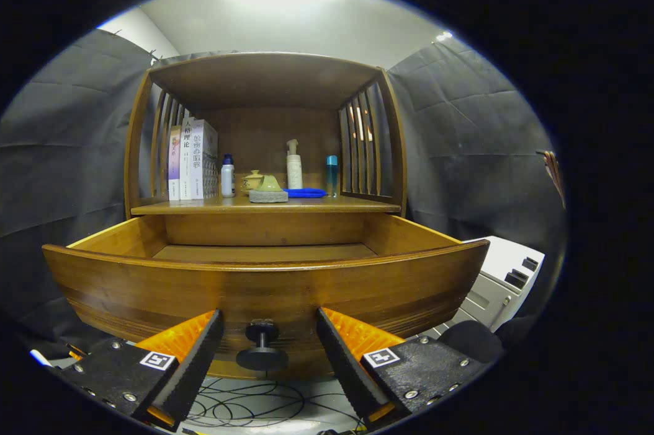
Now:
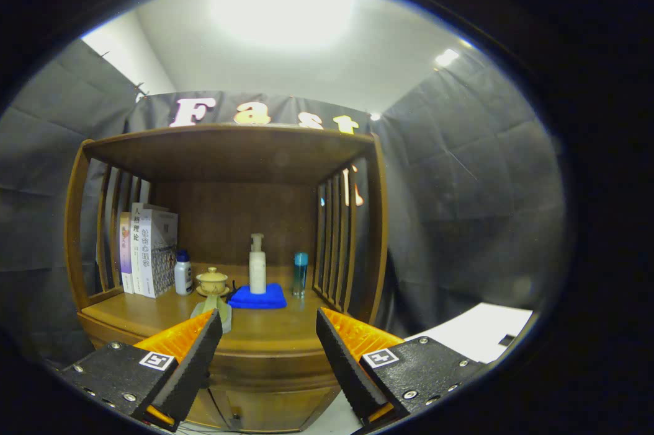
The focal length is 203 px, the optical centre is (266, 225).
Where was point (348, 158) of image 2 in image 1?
[364, 82]
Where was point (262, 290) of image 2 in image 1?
[299, 187]
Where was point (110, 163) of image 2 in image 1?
[164, 89]
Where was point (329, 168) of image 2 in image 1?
[348, 92]
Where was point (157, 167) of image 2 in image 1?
[200, 93]
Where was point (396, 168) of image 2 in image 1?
[403, 113]
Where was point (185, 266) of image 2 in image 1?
[230, 168]
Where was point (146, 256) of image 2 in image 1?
[197, 158]
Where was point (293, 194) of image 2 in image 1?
[318, 117]
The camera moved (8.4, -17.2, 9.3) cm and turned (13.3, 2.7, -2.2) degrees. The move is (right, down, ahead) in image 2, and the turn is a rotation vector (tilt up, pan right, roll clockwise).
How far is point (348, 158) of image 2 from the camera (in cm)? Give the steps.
In image 1: (364, 82)
Lens distortion: too large to triangulate
Depth: about 35.2 cm
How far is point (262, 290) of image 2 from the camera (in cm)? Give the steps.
In image 1: (299, 187)
Lens distortion: too large to triangulate
Depth: about 50.3 cm
